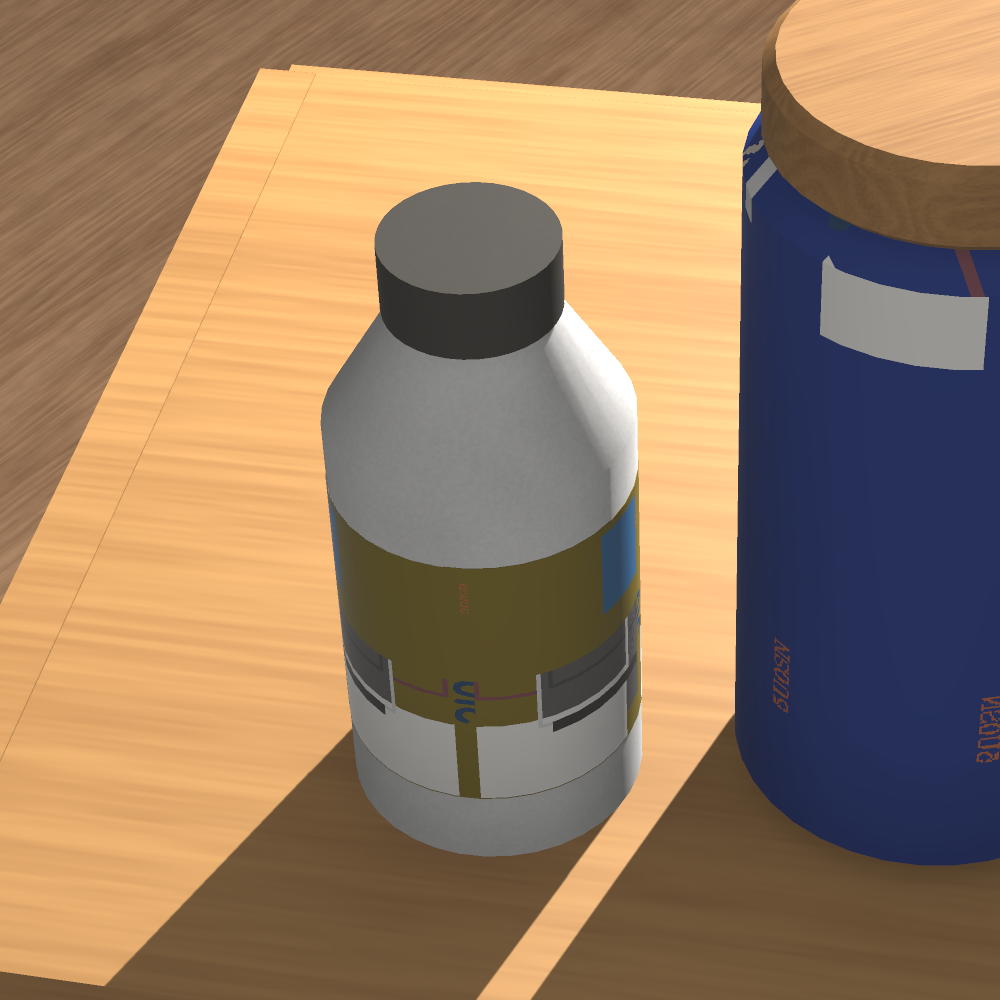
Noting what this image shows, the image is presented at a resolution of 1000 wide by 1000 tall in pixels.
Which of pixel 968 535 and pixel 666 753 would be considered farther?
pixel 666 753

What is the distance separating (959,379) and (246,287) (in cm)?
24.9

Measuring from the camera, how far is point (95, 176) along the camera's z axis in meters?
2.99

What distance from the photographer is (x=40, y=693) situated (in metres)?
0.57

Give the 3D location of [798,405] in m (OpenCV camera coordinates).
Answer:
(0.047, -0.015, 0.473)

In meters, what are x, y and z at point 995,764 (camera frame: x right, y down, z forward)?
(0.083, 0.044, 0.509)

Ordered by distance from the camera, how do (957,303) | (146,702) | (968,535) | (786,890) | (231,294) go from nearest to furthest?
(957,303), (968,535), (786,890), (146,702), (231,294)

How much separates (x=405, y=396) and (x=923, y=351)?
3.36 inches

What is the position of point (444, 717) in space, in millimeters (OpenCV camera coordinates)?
(-9, 37, 517)

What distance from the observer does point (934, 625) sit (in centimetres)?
48.8

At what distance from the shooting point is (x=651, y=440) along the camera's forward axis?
623mm

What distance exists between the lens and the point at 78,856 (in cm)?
54.3

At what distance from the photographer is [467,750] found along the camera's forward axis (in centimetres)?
52.1

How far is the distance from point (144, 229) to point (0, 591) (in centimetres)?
51.3

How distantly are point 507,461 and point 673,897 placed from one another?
9.3 cm

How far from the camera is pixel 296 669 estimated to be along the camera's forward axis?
1.892 ft

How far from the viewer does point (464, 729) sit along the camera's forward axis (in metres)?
0.52

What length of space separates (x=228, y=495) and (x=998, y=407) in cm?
20.5

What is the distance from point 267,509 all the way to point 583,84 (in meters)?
2.50

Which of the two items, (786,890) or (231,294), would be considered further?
(231,294)

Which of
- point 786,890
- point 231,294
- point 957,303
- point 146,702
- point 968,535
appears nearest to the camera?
point 957,303

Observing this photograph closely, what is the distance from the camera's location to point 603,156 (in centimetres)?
70.0
